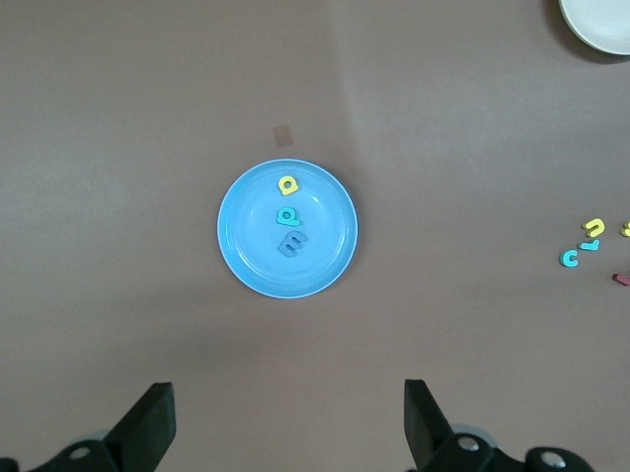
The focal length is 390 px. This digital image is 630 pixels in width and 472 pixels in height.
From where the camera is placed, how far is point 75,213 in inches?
22.46

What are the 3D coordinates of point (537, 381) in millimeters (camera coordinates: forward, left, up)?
(590, -342, -224)

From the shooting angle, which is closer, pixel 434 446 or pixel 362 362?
pixel 434 446

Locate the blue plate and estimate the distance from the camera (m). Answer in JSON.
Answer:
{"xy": [324, 257], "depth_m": 0.568}

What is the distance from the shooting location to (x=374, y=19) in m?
0.543

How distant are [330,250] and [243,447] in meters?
0.341

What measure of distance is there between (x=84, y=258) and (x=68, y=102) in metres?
0.226

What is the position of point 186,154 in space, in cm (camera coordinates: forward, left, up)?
(56.2, 18.5, 11.8)

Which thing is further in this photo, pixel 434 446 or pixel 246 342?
pixel 246 342

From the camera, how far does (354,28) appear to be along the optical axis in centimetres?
54.4

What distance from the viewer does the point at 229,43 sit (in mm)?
547

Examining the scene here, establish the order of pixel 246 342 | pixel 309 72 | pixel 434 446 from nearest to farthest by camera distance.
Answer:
1. pixel 434 446
2. pixel 309 72
3. pixel 246 342

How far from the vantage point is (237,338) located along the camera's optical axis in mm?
587

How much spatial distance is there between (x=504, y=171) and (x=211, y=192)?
42.7cm

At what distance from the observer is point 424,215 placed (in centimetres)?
56.9

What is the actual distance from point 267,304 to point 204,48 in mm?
378

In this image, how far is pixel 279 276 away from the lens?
0.570m

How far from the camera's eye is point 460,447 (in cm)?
10.1
